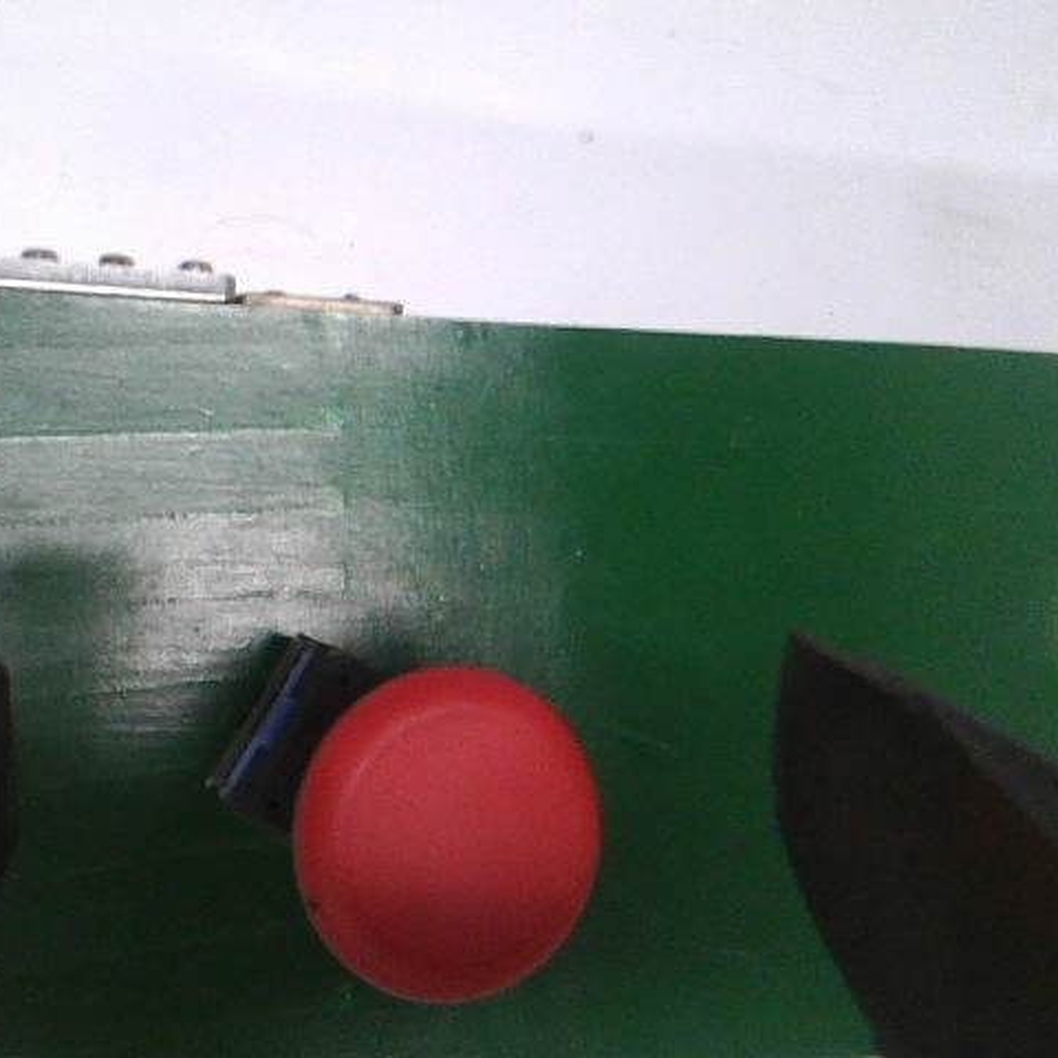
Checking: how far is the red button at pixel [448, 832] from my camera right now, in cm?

13.9

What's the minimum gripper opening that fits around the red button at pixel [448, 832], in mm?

42

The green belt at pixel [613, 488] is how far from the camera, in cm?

21.9

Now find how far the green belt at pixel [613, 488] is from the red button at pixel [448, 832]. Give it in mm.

98

